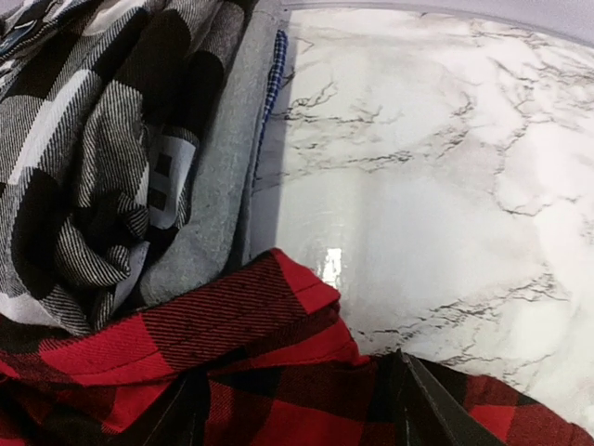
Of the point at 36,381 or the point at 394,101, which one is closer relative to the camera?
the point at 36,381

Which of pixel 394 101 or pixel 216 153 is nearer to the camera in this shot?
pixel 216 153

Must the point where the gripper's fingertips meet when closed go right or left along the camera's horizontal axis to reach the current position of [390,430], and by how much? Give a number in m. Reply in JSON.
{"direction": "right", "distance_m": 0.039}

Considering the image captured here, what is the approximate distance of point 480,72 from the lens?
153mm

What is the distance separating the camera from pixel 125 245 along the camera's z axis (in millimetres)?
88

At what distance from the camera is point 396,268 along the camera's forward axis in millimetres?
133

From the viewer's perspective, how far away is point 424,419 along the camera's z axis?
0.218 feet

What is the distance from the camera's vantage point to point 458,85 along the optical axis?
15.3 cm

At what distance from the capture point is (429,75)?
0.520 feet

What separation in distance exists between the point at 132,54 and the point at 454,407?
0.437 feet

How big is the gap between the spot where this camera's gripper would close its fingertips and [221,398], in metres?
0.037

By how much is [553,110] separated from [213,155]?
0.630 feet

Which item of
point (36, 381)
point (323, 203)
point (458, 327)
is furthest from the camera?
point (323, 203)

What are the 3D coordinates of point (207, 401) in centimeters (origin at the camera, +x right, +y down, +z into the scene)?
(-2.7, 6.0, 9.3)

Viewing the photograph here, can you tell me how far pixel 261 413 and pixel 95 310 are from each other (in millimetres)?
75

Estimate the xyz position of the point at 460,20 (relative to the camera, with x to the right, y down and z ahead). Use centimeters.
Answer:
(11.7, -13.6, 16.8)

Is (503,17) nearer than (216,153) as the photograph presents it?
No

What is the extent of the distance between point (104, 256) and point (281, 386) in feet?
0.262

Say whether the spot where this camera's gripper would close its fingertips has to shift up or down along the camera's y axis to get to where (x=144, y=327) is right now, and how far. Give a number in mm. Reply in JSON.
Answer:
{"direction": "up", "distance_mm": 24}

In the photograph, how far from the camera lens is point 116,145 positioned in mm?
80

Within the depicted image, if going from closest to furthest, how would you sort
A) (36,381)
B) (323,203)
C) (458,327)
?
(36,381), (458,327), (323,203)

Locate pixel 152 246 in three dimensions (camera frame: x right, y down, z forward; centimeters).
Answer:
(-4.5, 0.9, 10.0)

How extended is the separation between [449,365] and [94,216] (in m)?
0.143

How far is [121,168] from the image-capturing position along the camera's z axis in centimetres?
8.4

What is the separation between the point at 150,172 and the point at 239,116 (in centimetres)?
4.2

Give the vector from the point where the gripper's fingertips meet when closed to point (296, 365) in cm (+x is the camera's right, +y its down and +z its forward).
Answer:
(0.1, 0.3, 1.8)

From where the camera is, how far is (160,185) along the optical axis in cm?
10.5
